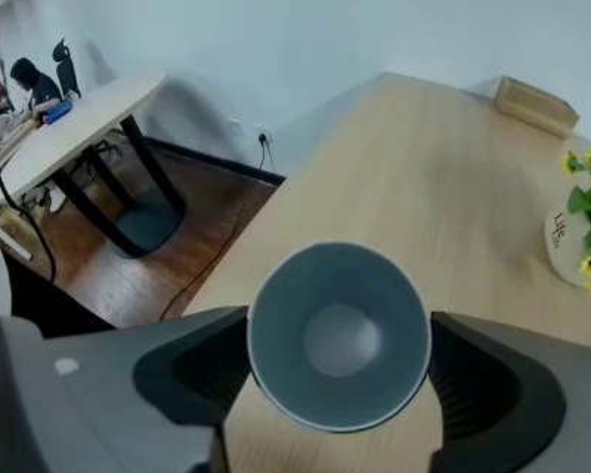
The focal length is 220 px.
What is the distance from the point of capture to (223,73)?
2.930 ft

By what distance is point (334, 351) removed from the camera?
0.104 m

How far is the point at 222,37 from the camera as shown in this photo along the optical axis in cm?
73.9

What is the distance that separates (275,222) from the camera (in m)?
0.285

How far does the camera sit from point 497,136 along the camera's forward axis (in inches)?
13.00

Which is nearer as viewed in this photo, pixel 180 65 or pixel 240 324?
pixel 240 324

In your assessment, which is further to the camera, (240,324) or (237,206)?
(237,206)

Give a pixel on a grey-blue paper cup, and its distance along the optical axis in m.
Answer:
(339,337), 0.104 m

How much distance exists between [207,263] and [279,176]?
2.081 feet

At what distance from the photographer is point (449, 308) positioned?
0.196 m

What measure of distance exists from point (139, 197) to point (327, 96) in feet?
4.963

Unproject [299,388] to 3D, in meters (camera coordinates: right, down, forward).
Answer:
(0.000, 0.063, 0.086)

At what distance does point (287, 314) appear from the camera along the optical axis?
0.100 meters

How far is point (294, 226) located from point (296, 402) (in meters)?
0.215

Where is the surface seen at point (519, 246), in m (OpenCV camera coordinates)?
(0.294, 0.024, 0.208)

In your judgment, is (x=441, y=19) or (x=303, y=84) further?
(x=303, y=84)

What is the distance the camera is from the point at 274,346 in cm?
9.1

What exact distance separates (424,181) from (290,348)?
11.92 inches
